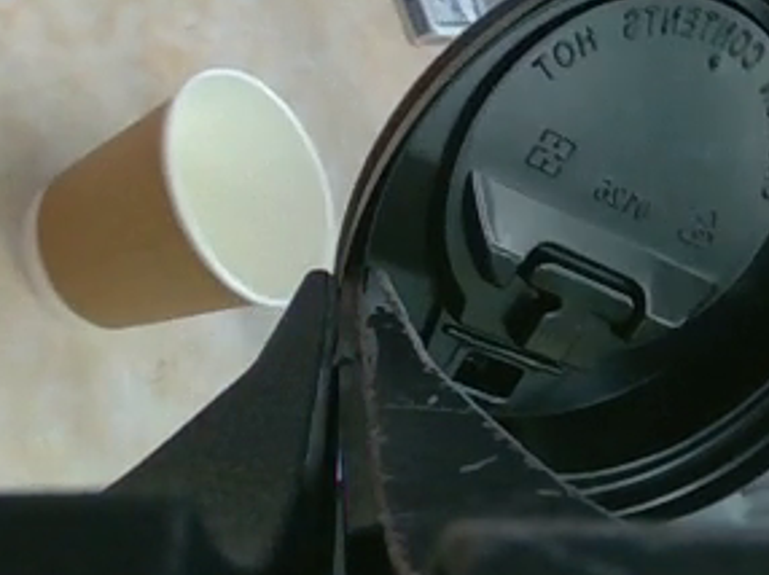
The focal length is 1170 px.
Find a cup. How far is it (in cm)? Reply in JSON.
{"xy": [184, 224], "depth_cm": 37.7}
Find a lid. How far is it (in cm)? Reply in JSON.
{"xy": [643, 224], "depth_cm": 17.2}
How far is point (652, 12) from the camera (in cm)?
15.8
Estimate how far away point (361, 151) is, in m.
0.663
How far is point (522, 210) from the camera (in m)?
0.167
